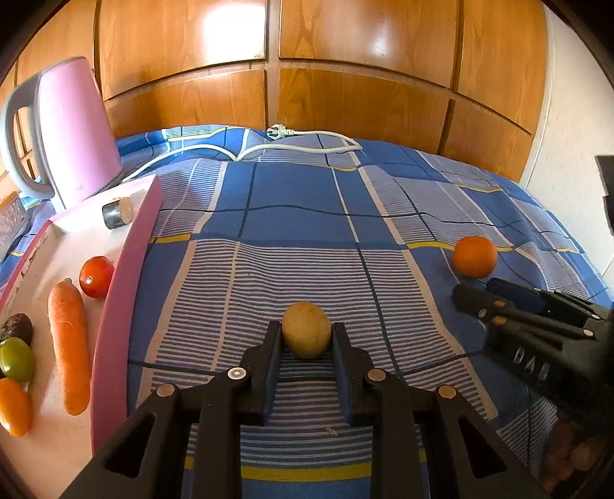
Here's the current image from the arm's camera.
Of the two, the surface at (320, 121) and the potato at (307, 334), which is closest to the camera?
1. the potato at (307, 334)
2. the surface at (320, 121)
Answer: 1.
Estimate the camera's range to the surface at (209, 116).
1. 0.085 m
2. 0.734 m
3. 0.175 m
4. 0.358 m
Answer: 4.
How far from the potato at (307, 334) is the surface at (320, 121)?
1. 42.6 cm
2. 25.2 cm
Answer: 1.
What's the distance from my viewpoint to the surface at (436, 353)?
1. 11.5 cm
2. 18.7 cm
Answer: 1.
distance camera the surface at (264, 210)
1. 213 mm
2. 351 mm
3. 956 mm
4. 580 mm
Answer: 1.
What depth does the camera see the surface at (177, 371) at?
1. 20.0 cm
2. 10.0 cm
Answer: 2.
